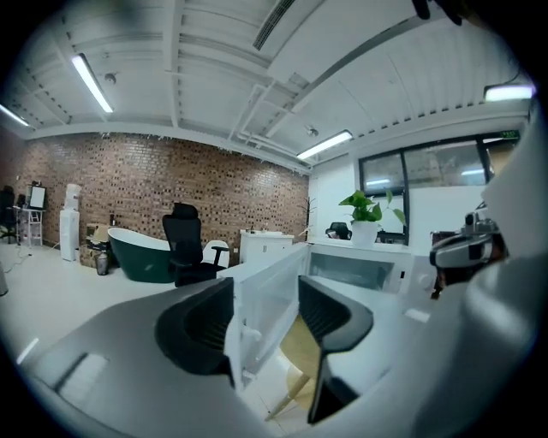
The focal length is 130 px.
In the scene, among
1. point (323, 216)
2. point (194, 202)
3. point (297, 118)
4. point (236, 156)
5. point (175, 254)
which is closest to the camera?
point (175, 254)

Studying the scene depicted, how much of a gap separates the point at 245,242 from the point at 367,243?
2.149m

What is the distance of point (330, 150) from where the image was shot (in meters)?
2.836

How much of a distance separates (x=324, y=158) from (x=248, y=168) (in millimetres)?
1911

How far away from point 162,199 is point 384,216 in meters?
4.131

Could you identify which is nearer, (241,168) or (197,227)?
(197,227)

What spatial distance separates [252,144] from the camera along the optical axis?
270.2 cm

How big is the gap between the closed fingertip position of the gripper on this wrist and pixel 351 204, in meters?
0.401

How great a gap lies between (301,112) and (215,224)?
2544 millimetres

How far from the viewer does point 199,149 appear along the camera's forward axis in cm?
218.6

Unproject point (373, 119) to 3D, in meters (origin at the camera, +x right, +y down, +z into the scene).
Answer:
(1.772, -1.719, 1.579)

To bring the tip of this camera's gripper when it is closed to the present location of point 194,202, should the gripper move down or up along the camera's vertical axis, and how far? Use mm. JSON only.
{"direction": "up", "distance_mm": 341}

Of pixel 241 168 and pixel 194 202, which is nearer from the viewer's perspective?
pixel 194 202

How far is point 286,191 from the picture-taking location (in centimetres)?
320.0

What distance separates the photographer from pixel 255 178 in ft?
9.122

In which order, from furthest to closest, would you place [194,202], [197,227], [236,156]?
[236,156]
[194,202]
[197,227]

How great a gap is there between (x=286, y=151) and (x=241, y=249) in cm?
231.2

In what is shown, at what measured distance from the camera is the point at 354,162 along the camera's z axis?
8.032 ft

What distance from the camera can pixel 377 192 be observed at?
2.199 metres

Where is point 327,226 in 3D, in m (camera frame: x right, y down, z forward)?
(1.322, 0.195, 2.929)

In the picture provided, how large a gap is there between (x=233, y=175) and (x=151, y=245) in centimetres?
189.3

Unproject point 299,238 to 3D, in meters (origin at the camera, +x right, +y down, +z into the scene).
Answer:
(0.739, 0.543, 3.409)

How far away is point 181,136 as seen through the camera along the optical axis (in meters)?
1.967

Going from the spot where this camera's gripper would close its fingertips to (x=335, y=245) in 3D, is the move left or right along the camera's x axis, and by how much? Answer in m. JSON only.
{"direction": "right", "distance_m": 0.210}

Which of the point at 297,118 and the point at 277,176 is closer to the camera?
the point at 297,118

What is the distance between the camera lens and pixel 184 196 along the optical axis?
2071 millimetres

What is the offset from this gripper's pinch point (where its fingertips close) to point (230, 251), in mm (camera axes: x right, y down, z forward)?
(-829, 631, 2395)
